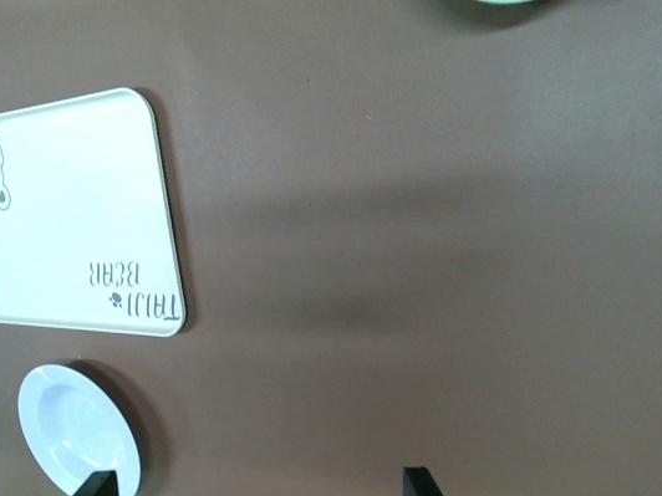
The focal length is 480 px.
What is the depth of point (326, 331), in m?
0.475
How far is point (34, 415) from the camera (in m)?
0.678
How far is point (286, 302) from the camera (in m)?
0.485
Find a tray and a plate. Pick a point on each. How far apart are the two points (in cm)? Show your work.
Tray: pixel (55, 192), depth ≈ 57.1 cm
Plate: pixel (76, 434), depth ≈ 68.6 cm
Offset across the image ≈ 32.3 cm
Depth offset = 68.6 − 57.1 = 11.5 cm
Straight-line distance = √(offset across the image² + depth offset²) = √(32.3² + 11.5²) = 34.3 cm
